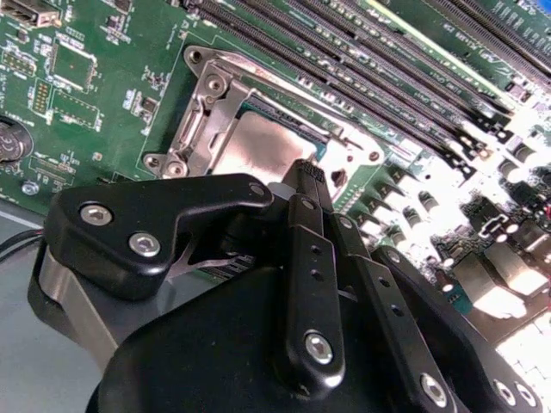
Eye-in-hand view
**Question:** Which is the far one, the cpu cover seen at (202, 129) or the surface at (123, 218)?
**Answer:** The cpu cover seen at (202, 129) is farther.

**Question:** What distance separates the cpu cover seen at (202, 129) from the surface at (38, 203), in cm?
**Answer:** It comes to 10.5 cm.

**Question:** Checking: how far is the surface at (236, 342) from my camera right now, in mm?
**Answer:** It's about 66 mm away.

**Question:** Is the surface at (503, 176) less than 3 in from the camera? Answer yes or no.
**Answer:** no

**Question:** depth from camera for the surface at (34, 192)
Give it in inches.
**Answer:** Roughly 7.0 in from the viewpoint.

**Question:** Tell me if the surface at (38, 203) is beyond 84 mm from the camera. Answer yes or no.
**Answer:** yes

